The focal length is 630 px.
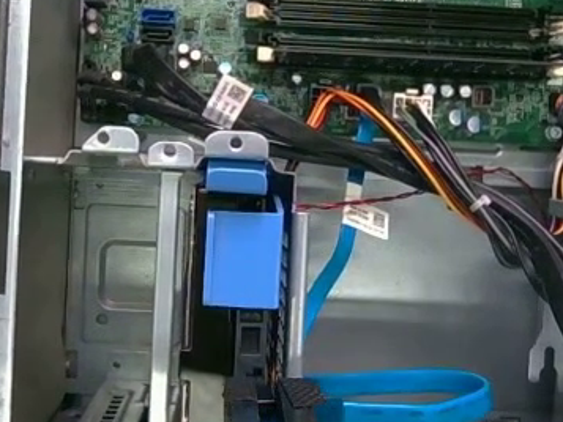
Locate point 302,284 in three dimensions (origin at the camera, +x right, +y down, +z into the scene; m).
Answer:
(0.006, 0.021, 0.188)

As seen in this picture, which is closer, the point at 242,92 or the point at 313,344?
the point at 242,92

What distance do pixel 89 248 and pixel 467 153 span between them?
20.2cm

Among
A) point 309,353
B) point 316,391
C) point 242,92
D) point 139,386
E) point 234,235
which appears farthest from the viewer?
point 309,353

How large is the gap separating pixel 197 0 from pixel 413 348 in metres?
0.21

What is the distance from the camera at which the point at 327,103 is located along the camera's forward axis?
0.28 m

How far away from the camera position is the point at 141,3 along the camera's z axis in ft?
0.99

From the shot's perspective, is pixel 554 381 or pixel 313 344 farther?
pixel 313 344

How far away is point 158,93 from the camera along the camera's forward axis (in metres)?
0.26

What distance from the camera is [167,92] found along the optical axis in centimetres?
25.5

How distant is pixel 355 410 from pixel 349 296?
0.577 feet

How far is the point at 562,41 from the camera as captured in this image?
30.9 cm

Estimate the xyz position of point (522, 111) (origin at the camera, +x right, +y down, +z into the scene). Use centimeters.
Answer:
(12.2, -5.1, 32.6)

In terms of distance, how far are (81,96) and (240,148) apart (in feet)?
0.50

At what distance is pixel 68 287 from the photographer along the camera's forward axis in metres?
0.32

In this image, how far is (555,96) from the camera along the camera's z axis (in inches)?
12.73

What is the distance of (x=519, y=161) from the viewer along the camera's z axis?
1.095ft

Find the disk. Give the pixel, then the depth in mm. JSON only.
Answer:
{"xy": [245, 254], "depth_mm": 173}
